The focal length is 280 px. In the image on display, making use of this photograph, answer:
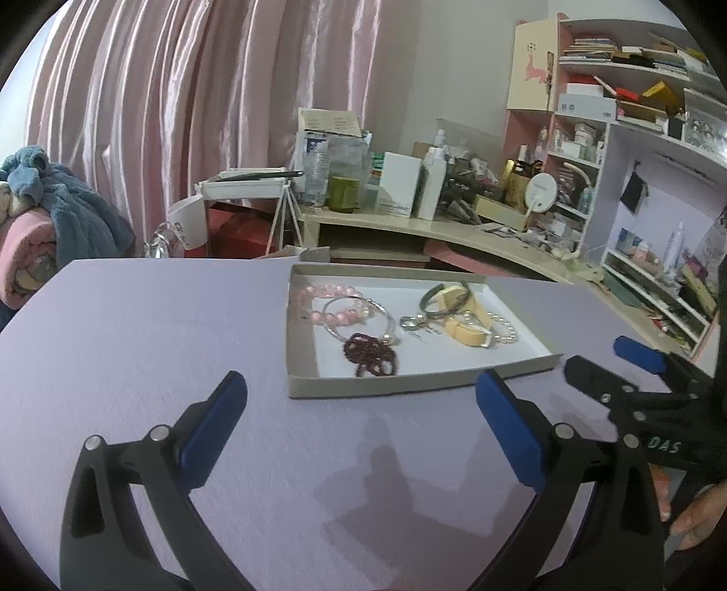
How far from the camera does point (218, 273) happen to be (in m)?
0.351

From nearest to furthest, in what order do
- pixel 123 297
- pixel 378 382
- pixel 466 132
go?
pixel 378 382, pixel 123 297, pixel 466 132

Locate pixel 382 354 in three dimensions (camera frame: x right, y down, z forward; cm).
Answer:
(1.9, 5.3, 25.7)

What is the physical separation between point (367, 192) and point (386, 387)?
2.254 ft

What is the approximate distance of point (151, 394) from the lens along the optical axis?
17.0cm

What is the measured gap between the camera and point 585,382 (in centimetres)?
11.6

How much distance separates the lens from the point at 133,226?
80.4 cm

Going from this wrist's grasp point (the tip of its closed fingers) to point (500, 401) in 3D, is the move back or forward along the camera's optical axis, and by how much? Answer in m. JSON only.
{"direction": "back", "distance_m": 0.043}

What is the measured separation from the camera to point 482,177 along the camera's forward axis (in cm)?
102.2

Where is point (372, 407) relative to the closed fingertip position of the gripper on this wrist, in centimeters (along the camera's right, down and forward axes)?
(0.8, 5.2, 7.8)

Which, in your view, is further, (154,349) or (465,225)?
(465,225)

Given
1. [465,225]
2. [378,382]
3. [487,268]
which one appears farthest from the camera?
[465,225]

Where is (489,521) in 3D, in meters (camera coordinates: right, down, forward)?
(0.084, 0.150, 0.127)

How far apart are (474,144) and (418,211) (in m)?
0.535

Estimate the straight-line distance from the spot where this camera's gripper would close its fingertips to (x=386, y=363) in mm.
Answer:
125

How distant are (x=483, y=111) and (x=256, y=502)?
4.680 feet

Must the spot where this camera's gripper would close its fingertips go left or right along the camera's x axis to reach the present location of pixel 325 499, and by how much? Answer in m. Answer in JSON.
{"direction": "left", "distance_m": 0.023}

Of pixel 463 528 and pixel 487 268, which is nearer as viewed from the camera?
pixel 463 528

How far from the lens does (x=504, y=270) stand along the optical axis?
0.747 metres

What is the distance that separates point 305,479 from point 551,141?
128.5cm

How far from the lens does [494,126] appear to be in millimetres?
1020

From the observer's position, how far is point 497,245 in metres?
0.766

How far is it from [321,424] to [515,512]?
16.1 cm

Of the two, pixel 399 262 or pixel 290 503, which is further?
pixel 399 262

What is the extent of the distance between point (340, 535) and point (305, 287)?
0.268m

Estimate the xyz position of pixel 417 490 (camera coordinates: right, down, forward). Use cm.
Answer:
(3.6, 12.7, 15.0)

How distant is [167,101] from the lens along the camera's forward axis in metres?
0.591
